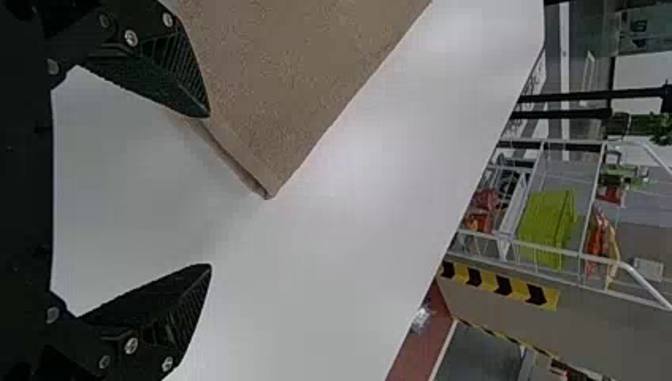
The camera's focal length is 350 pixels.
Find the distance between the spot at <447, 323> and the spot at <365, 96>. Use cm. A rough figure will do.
303

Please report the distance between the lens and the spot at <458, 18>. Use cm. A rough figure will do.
57

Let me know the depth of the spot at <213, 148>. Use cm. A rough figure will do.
27

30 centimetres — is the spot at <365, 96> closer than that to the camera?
No

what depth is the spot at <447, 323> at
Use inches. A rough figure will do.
118

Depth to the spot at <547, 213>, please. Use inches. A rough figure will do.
65

